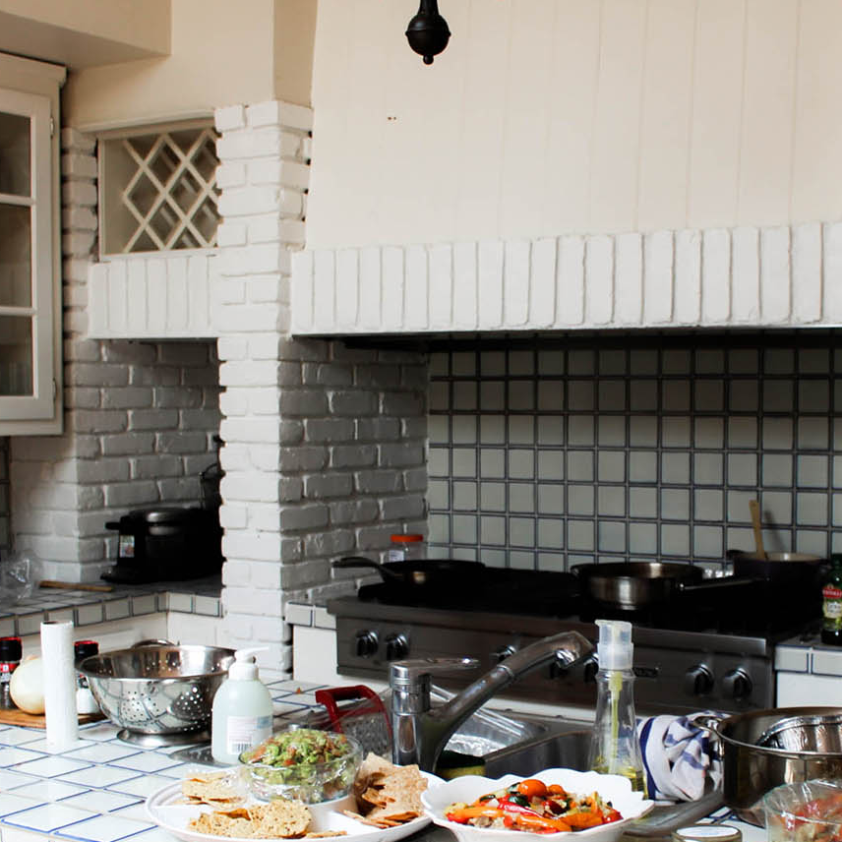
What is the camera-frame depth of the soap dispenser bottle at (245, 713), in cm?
219.1
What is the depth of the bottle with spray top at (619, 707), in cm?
197.9
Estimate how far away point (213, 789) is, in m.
1.968
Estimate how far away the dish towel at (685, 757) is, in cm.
208.8
